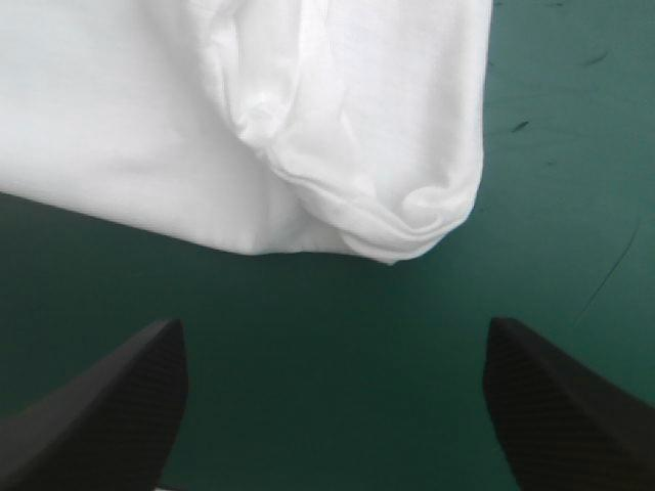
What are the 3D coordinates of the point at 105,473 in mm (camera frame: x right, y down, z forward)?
(-36, 41, 83)

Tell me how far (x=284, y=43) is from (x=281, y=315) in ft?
0.323

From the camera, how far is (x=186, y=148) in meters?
0.180

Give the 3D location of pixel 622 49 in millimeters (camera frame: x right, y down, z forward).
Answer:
(100, -58, 172)

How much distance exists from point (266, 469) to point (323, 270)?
86 millimetres

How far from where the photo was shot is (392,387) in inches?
7.79

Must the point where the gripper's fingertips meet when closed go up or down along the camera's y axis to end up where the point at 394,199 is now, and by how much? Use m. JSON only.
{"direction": "up", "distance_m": 0.040}

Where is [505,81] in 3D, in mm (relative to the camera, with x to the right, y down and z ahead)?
(61, -48, 175)

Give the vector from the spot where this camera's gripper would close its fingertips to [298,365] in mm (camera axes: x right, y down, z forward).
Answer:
(-12, 24, 75)

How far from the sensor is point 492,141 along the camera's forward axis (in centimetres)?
17.9

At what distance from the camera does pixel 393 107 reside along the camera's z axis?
17.5cm

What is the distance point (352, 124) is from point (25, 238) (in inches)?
5.11

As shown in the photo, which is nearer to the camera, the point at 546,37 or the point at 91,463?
the point at 91,463

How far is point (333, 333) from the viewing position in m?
0.195

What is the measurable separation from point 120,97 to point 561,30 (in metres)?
0.152

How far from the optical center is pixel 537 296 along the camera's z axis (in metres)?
0.189

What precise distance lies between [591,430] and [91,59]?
179mm

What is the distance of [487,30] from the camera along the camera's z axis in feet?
0.554

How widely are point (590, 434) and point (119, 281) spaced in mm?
166

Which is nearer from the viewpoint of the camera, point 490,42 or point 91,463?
point 91,463

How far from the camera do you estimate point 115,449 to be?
8.7 cm

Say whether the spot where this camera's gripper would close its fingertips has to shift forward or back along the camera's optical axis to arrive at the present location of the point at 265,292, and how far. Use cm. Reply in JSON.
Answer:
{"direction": "forward", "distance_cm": 7.0}

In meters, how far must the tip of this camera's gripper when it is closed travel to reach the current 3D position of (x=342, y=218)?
0.051

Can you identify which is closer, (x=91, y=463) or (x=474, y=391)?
(x=91, y=463)

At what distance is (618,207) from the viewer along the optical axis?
18.2 centimetres
